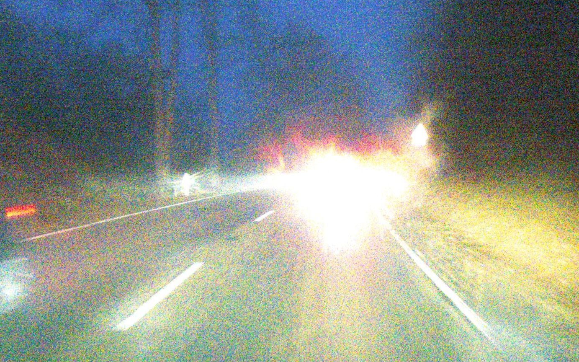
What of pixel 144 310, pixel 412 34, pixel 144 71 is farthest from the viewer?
pixel 144 71

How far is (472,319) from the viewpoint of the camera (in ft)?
22.8

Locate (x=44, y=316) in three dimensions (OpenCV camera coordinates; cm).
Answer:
(-243, 127, 690)

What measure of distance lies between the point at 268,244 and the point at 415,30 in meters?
23.4

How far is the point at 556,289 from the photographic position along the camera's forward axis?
24.9ft

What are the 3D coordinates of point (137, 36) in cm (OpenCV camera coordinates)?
(-887, -808, 3996)

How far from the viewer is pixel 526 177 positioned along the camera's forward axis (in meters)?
15.1

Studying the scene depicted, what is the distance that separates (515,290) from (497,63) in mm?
21610

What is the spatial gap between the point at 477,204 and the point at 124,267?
358 inches

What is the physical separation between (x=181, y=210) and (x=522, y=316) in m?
22.5

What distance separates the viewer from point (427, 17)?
100 ft

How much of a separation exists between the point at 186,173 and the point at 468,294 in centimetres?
2109

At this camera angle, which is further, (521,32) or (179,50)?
(179,50)

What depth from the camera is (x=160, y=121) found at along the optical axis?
41827 mm

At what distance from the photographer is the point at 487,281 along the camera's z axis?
27.4 ft

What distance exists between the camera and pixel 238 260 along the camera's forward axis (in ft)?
34.5

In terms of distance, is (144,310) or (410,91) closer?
(144,310)

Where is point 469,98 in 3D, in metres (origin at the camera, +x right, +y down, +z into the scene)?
(9.10, -3.96, 33.58)

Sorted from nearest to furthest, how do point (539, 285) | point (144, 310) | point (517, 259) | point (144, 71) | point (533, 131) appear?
1. point (144, 310)
2. point (539, 285)
3. point (517, 259)
4. point (533, 131)
5. point (144, 71)

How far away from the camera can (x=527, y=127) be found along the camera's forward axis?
2088 centimetres

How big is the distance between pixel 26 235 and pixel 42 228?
0.20 metres

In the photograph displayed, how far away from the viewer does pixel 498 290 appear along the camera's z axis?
763 cm

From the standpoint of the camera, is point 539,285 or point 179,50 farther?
point 179,50
